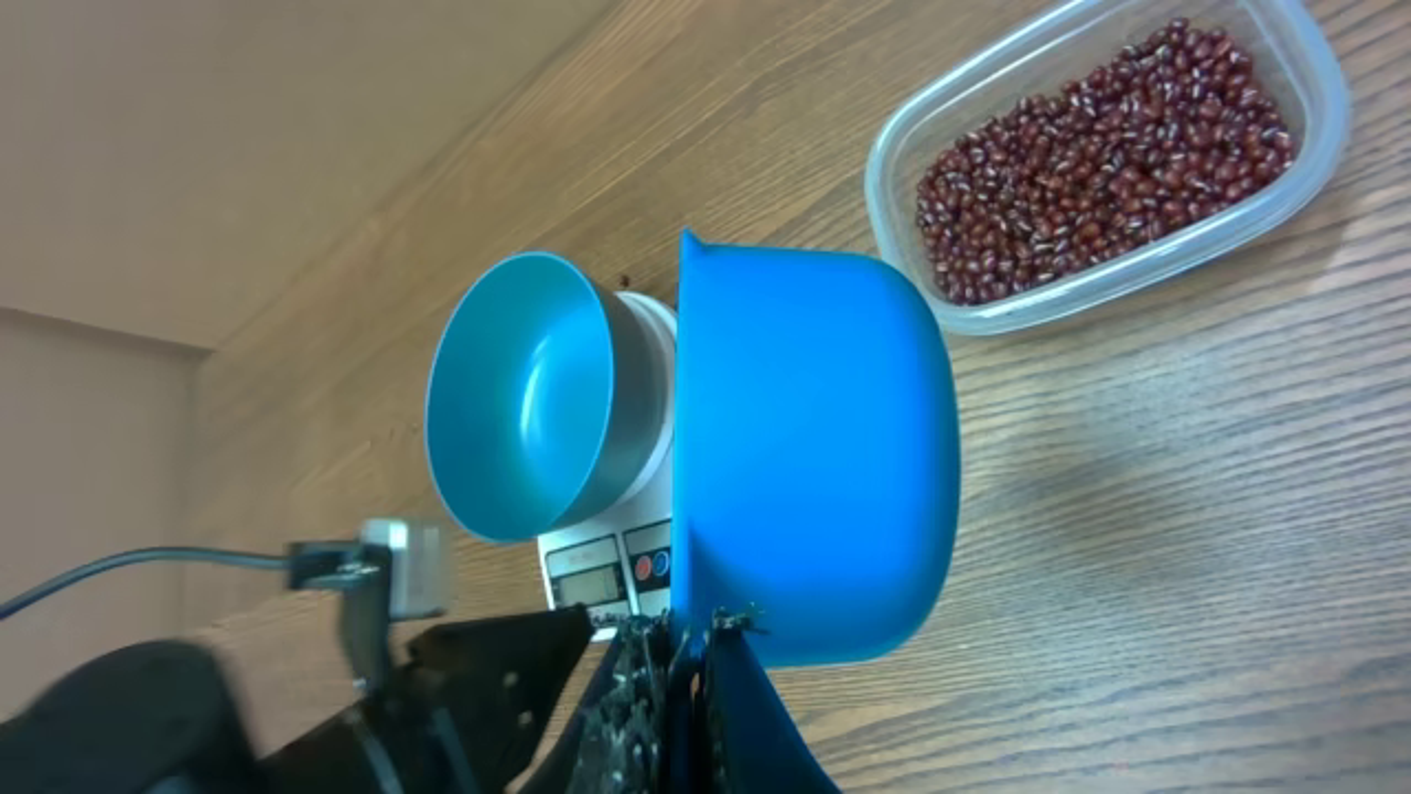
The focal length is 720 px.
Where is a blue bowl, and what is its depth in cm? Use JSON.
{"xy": [545, 393], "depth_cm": 48.0}
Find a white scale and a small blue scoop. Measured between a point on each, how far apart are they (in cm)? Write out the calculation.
White scale: at (605, 559), depth ≈ 45.3 cm
Small blue scoop: at (816, 508), depth ≈ 9.8 cm
Offset across the image ≈ 11.7 cm
Depth offset = 45.3 − 9.8 = 35.5 cm
Distance = √(offset across the image² + depth offset²) = √(11.7² + 35.5²) = 37.4 cm
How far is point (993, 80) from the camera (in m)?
0.30
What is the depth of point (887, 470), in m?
0.10
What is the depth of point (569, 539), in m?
0.47
